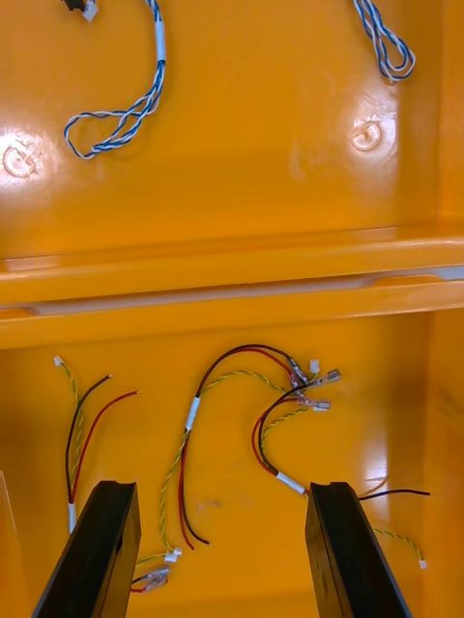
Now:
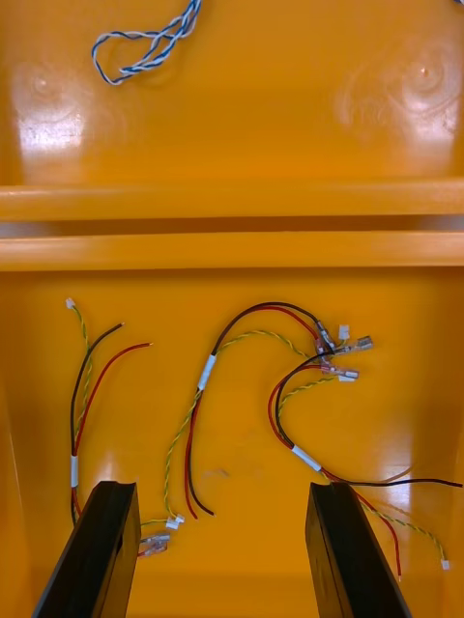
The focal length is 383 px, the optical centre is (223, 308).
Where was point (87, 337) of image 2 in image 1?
[77, 391]
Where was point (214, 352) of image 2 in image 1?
[198, 395]
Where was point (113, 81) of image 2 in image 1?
[85, 156]
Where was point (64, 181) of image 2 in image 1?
[44, 248]
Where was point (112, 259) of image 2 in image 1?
[100, 331]
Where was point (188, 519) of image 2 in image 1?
[185, 551]
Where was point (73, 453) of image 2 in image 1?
[71, 501]
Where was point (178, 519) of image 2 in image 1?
[176, 552]
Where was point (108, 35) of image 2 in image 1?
[78, 116]
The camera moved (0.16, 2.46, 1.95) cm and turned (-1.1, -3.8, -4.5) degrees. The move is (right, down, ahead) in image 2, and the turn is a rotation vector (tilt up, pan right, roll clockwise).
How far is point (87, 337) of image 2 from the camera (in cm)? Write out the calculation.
In image 1: (77, 391)
Lens distortion: small
Corrected for the turn = (77, 391) rotated by (1.1, 3.8, 4.5) degrees = (100, 371)
Shift in y = 371 − 337 = 34 px
Pixels from centre = 371 − 308 = 63 px
Depth = (focal length × move down − pixels from centre × move ahead) ÷ shift = (383 × 2.46 − 63 × 1.95) ÷ 34 = (942.18 − 122.85) ÷ 34 = 819.33 ÷ 34 = 24.1 cm
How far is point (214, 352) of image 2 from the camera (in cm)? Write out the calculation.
In image 1: (198, 395)
Lens distortion: small
Corrected for the turn = (198, 395) rotated by (1.1, 3.8, 4.5) degrees = (217, 386)
Shift in y = 386 − 352 = 34 px
Pixels from centre = 386 − 308 = 78 px
Depth = (focal length × move down − pixels from centre × move ahead) ÷ shift = (383 × 2.46 − 78 × 1.95) ÷ 34 = (942.18 − 152.1) ÷ 34 = 790.08 ÷ 34 = 23.2 cm
